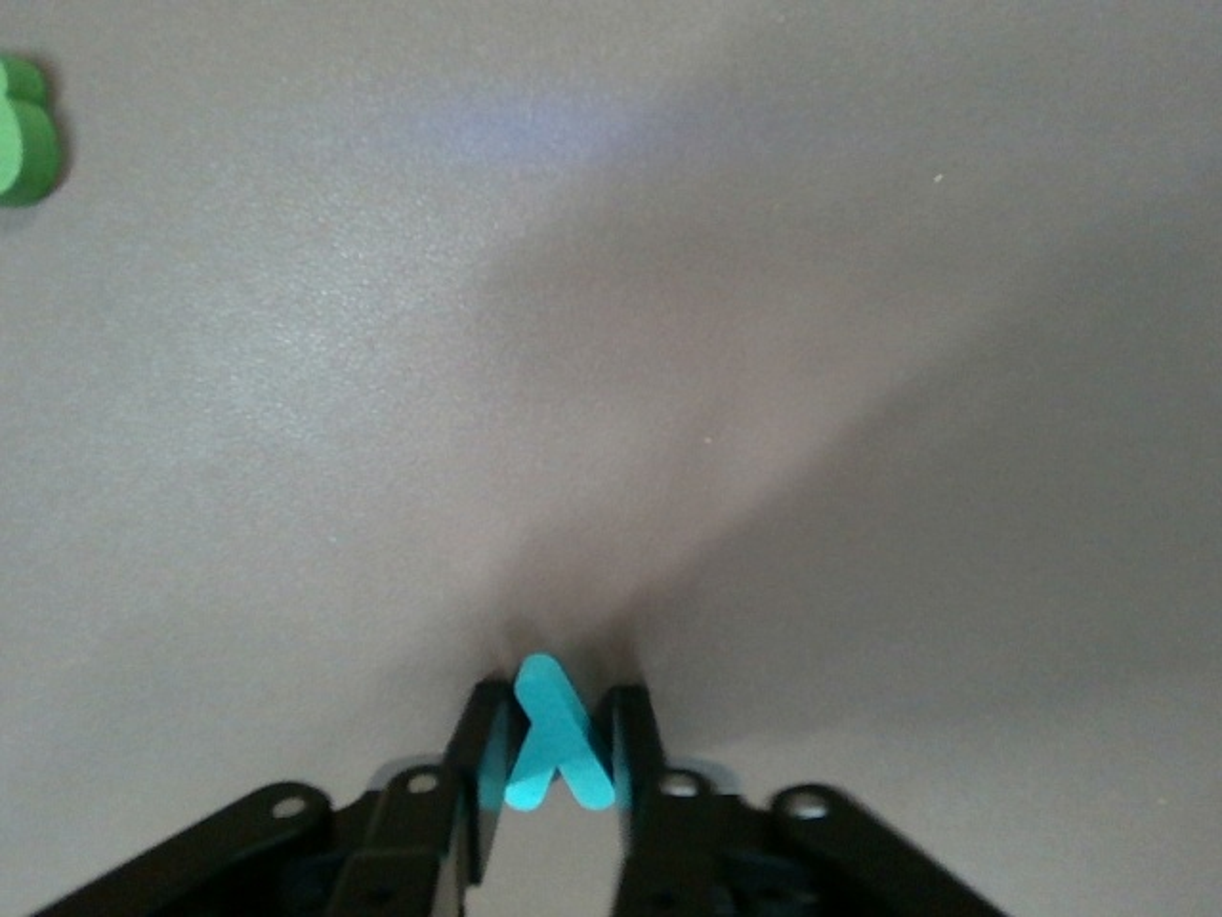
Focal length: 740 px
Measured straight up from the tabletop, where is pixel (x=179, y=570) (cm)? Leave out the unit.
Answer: 0.0
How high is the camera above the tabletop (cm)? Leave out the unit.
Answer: 13.8
